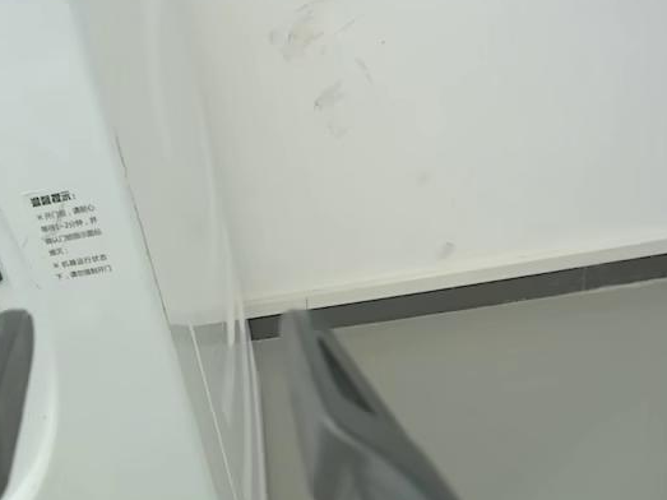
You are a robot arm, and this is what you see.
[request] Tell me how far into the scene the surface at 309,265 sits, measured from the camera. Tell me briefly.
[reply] I'd estimate 100.2 centimetres.
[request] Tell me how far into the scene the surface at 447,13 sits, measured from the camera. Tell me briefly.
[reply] I'd estimate 86.4 centimetres.
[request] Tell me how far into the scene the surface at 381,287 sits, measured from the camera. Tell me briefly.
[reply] I'd estimate 101.9 centimetres.
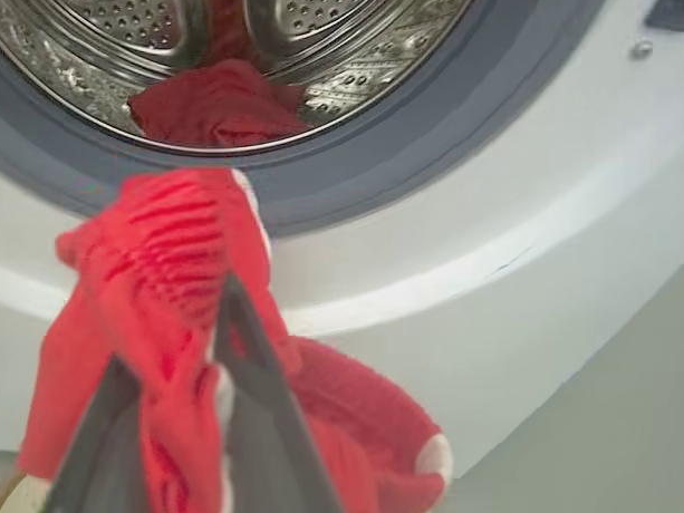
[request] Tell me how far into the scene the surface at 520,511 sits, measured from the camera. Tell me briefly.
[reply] I'd estimate 62.1 centimetres.
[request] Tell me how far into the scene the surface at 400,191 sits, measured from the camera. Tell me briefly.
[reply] I'd estimate 32.9 centimetres.
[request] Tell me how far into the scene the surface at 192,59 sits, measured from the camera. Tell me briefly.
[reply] I'd estimate 63.4 centimetres.
